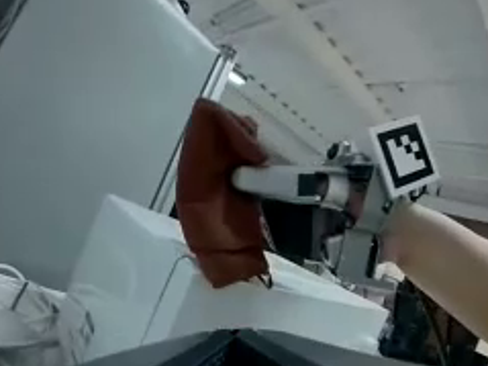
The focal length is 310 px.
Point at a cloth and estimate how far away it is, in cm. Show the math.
Pixel: (221, 199)
Endpoints: (220, 287), (223, 107)
Apparent size = √((223 - 220)² + (287 - 107)²) = 180 px
Actual size ≈ 15.7 cm
Depth = focal length × actual size / apparent size = 310 × 15.7 / 180 = 27.0 cm
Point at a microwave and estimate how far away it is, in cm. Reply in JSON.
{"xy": [186, 285], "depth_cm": 24.9}
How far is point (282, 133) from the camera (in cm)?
454.2
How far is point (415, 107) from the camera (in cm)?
306.6
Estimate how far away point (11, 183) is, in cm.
55.9
